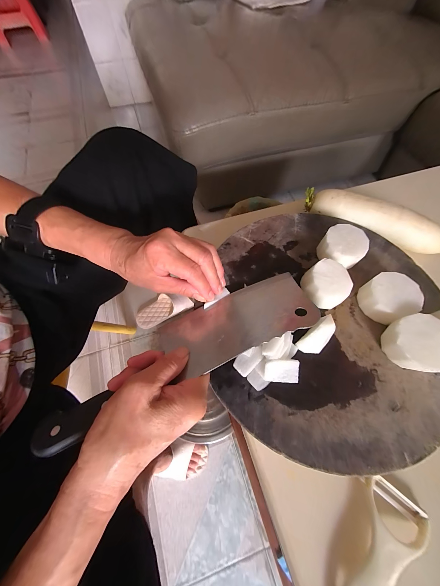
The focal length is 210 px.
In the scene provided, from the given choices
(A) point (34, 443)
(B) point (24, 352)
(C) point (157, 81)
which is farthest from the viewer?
(C) point (157, 81)

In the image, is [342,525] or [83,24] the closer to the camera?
[342,525]

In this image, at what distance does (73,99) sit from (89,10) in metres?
0.433

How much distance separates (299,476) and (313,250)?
10.35 inches

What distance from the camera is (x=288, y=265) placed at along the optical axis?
282 millimetres

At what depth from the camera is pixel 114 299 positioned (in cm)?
78.3

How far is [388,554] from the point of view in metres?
0.183

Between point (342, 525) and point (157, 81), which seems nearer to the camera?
point (342, 525)

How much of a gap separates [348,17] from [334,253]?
4.330 feet

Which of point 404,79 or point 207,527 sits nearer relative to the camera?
point 207,527

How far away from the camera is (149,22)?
0.877m

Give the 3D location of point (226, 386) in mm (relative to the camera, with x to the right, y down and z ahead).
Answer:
(7, 96, 218)

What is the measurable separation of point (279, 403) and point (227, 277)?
152 mm

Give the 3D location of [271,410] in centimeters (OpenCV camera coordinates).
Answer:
(5.0, 11.6, 21.0)

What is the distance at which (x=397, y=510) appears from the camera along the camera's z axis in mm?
211

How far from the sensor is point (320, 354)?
23.4 cm

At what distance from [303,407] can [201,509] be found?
576 millimetres

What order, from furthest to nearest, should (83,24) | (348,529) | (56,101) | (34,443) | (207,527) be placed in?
1. (56,101)
2. (83,24)
3. (207,527)
4. (348,529)
5. (34,443)

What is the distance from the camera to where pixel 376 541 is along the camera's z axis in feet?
0.626

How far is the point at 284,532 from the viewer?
200 mm

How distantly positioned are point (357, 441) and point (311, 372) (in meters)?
0.069

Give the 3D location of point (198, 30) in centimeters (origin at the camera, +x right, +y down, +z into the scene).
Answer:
(-8.0, -97.1, 79.0)

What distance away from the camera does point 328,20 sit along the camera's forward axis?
2.991 feet
